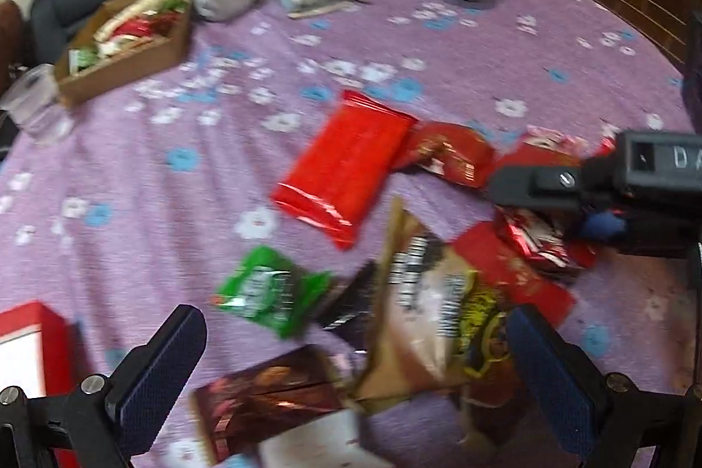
- If a depth image from this camera shows near things brighter, would the brown wrapper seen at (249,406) appear brighter than the long red pack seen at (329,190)?
= yes
- Suppose a leash fixed at the camera lets a toy go as far as the long red pack at most. Could the toy get to the brown wrapper?
= yes
